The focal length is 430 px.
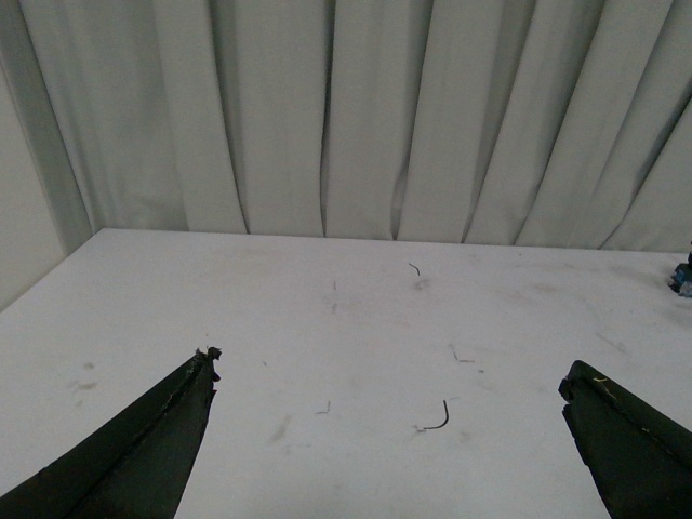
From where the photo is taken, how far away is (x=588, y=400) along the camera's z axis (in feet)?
0.299

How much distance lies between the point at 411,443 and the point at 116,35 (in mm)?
586

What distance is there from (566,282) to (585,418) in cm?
59.9

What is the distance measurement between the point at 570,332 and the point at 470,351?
0.141 meters

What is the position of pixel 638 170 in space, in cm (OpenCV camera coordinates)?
(42.1, -13.7, 61.7)

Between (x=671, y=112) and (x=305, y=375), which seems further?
(x=671, y=112)

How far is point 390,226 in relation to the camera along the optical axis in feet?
2.289

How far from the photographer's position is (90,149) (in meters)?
0.625

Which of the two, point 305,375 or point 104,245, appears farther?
point 104,245

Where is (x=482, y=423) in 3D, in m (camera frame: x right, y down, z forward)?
(0.129, 0.150, 0.408)

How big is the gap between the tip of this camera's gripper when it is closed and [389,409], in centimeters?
34.0

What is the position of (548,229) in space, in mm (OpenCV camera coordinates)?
(324, -57, 688)

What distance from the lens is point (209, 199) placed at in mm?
666

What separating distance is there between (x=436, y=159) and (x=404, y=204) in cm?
8.6

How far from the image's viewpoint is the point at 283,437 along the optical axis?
1.265ft

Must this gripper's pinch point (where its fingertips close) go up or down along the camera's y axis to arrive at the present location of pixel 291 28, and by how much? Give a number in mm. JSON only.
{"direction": "up", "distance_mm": 309}

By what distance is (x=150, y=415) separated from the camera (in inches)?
2.97

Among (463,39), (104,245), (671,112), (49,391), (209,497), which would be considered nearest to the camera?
(209,497)

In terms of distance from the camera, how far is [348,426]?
1.308 ft

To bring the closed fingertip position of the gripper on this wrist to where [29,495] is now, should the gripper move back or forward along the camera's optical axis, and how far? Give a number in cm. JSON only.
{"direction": "back", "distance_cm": 4.3}

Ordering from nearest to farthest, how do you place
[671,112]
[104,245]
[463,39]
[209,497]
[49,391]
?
[209,497], [49,391], [463,39], [671,112], [104,245]

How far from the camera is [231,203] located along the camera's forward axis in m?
0.670

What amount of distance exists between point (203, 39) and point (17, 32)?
0.226 meters

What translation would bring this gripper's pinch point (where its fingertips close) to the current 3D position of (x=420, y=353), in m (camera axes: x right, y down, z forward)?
(0.074, 0.078, 0.387)

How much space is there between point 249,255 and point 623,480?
2.003 feet

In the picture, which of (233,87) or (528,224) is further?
(528,224)

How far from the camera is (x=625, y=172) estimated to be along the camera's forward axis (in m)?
0.618
